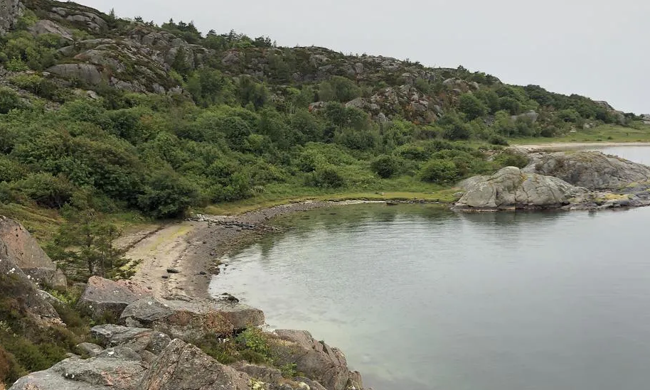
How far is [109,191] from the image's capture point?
55.4 meters

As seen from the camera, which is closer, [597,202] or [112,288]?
[112,288]

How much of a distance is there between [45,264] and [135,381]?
15.1m

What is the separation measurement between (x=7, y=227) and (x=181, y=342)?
1569 centimetres

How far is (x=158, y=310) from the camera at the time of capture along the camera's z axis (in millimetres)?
19623

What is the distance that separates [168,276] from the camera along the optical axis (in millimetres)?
37686

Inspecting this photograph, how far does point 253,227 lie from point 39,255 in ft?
111

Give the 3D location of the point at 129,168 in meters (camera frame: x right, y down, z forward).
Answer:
(-23.14, -3.11, 57.87)

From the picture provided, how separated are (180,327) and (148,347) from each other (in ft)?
12.2

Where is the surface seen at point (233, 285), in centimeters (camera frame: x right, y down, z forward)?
(-711, 710, 3783)

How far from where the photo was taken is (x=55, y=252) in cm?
2824

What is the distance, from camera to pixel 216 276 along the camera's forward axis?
131 feet

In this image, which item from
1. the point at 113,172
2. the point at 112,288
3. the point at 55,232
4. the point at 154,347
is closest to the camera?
the point at 154,347

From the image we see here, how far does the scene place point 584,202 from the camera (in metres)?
73.5

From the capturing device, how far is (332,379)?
19743 millimetres

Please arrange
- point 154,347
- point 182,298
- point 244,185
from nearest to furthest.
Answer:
point 154,347 < point 182,298 < point 244,185

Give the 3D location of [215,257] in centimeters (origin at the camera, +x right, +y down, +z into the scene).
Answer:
(-1018, 581, 4507)

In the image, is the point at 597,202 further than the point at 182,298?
Yes

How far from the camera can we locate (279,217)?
64318 millimetres

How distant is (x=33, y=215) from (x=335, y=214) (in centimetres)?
3672

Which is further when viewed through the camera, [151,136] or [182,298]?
[151,136]

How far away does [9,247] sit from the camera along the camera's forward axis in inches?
825

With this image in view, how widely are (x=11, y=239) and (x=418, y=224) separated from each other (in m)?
47.5
